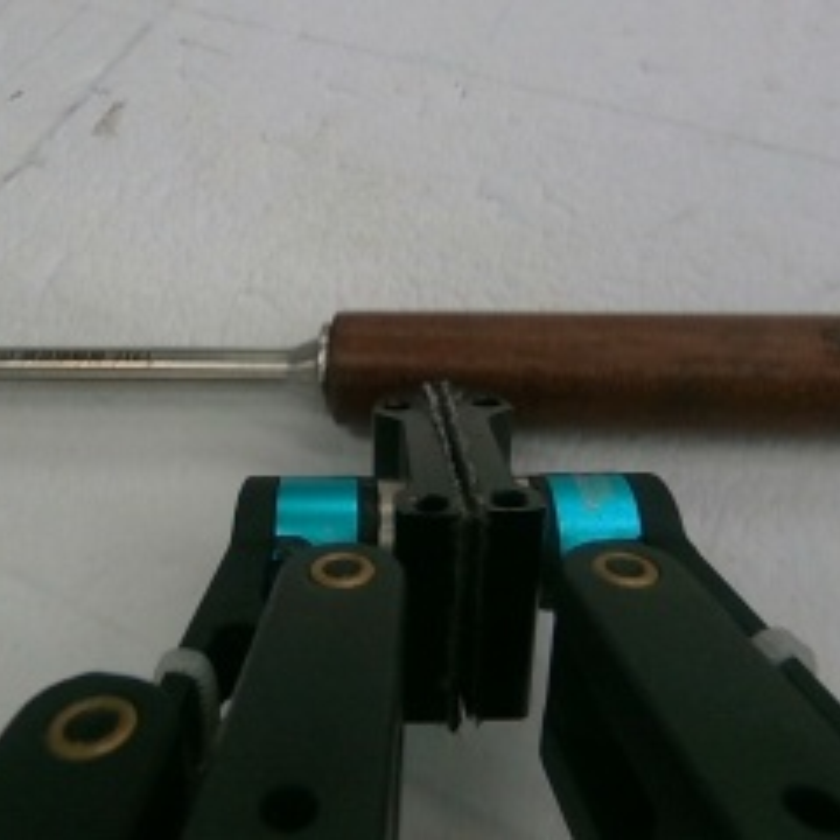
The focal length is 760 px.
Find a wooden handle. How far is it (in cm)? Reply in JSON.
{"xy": [817, 372], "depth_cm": 10.9}
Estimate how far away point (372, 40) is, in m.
0.168
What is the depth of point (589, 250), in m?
0.134
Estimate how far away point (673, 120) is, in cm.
14.9
